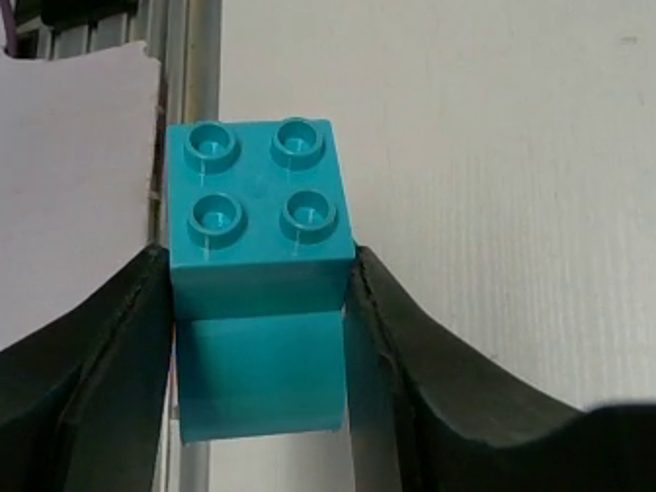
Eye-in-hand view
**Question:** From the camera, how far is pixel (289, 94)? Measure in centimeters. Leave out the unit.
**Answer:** 38.7

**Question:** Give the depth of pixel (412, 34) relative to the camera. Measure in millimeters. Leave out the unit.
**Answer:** 365

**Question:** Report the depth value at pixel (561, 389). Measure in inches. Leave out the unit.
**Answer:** 12.0

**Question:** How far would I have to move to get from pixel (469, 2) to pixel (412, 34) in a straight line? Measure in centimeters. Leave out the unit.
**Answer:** 3.0

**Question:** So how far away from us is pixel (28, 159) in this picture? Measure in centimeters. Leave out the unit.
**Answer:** 45.4

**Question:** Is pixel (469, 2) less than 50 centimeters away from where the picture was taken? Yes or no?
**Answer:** Yes.

